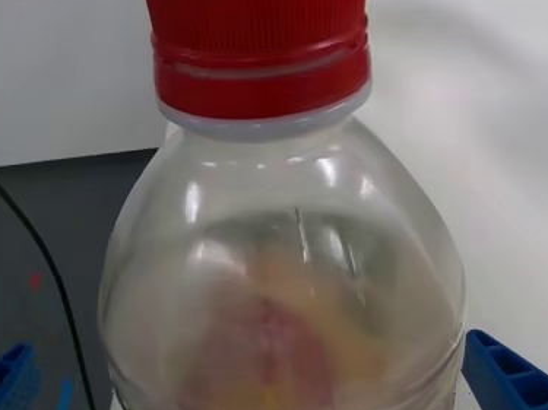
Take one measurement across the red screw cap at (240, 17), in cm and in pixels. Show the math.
Physical span ≈ 2.8 cm
Edge pixels: (151, 24), (364, 8)
Apparent span = √((364 - 151)² + (24 - 8)²) = 214 px
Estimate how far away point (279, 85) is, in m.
0.072
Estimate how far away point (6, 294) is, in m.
1.505
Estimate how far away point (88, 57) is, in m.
1.837
